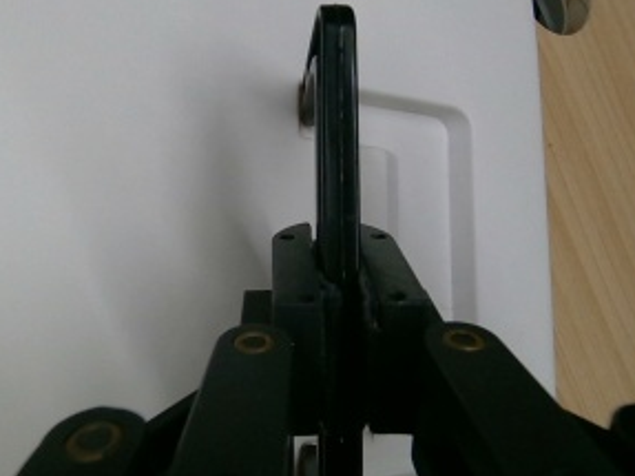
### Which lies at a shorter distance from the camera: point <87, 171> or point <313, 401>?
point <313, 401>

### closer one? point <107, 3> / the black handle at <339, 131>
black handle at <339, 131>

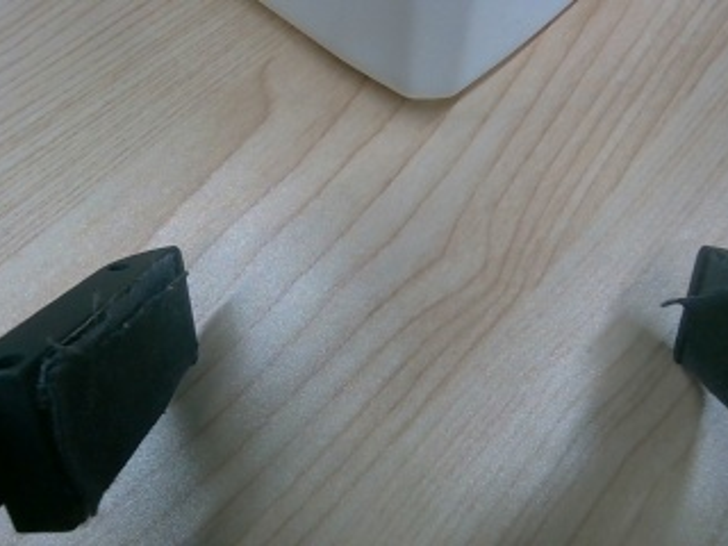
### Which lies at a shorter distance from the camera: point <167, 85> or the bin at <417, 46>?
bin at <417, 46>

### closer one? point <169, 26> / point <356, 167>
point <356, 167>

